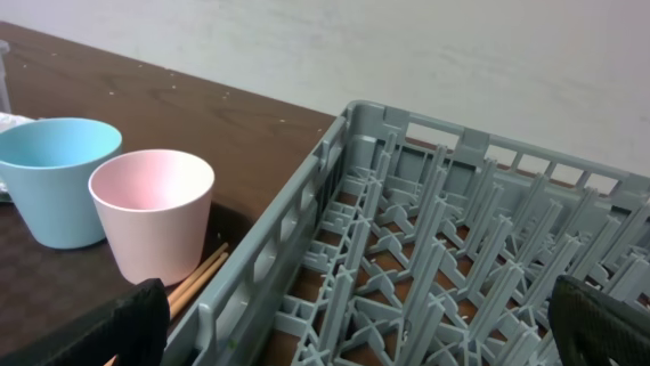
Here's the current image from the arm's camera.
the chopstick at (180, 295) offset from the gripper tips along pointing direction: 0.138 metres
closer to fingertips, the light-blue cup at (54, 148) vs the pinkish-white cup at (151, 186): the pinkish-white cup
lateral move to align with the chopstick at (180, 295): left: 0.135 metres
